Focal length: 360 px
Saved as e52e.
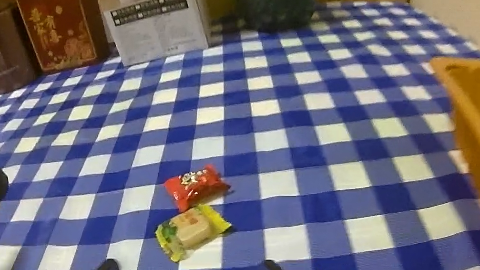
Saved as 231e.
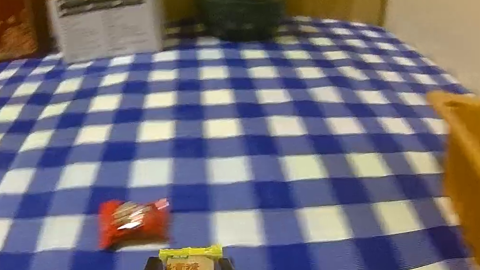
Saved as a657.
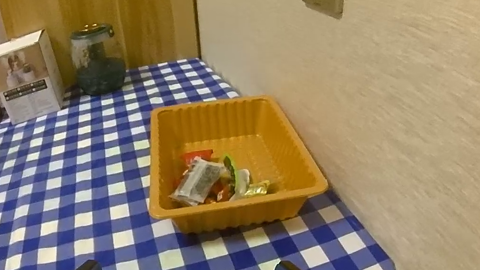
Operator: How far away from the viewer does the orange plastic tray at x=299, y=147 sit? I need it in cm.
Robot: 47 cm
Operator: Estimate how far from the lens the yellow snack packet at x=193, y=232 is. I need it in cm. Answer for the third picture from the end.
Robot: 23 cm
